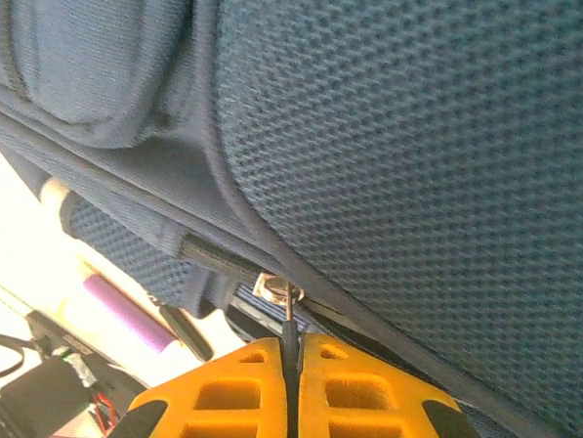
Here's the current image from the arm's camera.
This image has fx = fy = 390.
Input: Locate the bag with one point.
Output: 422,131
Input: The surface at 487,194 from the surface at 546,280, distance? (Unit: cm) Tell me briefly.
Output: It's about 1.9 centimeters.
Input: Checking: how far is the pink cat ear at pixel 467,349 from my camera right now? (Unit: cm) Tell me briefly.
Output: I'd need a view that shows the pink cat ear, and this one doesn't.
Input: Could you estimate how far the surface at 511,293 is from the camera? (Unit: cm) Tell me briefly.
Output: Estimated at 7.3 centimeters.
